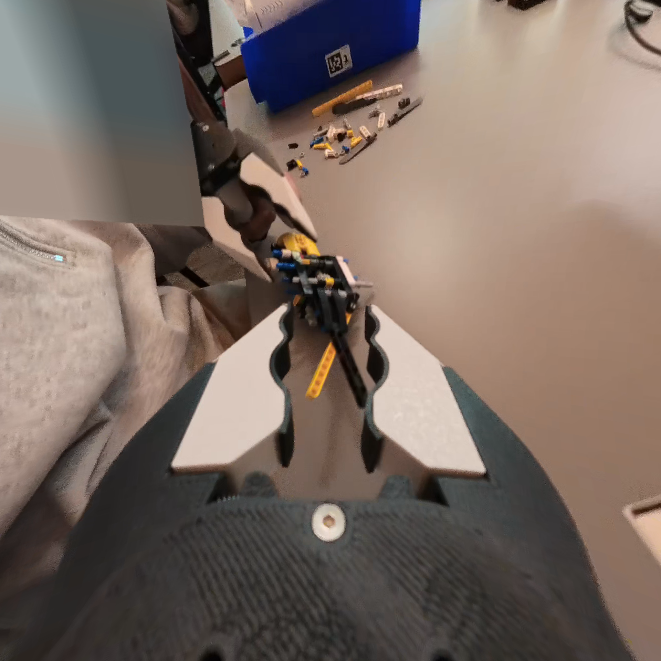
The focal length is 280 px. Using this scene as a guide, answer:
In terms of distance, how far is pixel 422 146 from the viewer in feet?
1.171

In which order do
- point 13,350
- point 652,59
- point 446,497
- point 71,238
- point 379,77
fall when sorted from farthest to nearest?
point 379,77, point 652,59, point 71,238, point 13,350, point 446,497

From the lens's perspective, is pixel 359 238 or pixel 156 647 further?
pixel 359 238

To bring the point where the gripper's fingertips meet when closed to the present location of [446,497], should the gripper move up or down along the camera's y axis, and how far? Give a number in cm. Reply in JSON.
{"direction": "down", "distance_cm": 4.9}

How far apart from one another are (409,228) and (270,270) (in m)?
0.167

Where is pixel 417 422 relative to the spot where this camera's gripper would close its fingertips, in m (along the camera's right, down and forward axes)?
(0.023, 0.039, -0.080)

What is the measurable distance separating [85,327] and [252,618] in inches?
8.82

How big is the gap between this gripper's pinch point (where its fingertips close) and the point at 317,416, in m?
0.136

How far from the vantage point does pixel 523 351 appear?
8.83 inches

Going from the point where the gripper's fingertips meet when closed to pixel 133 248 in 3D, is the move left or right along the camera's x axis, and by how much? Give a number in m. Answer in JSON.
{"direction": "left", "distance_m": 0.197}

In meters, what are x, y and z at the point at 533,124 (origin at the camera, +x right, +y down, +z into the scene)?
(0.233, -0.236, 0.317)

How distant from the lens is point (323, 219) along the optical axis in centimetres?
35.6

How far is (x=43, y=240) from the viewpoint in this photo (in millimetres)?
204

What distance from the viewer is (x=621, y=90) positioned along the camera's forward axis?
301mm

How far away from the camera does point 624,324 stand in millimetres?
211

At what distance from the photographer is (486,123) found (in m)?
0.340

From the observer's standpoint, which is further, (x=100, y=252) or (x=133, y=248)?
(x=133, y=248)

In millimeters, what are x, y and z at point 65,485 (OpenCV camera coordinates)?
(-176, 103, 184)

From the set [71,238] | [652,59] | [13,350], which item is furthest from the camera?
[652,59]

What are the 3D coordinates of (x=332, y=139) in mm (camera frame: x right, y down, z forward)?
(3, -286, 416)

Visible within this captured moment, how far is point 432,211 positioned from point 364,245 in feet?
0.273

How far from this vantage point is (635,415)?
18.8cm

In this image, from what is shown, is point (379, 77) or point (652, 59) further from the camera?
point (379, 77)

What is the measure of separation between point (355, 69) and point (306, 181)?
25.0cm

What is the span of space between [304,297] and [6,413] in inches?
7.55

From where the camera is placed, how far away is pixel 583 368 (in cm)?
20.7

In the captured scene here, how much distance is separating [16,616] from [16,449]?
5.26 inches
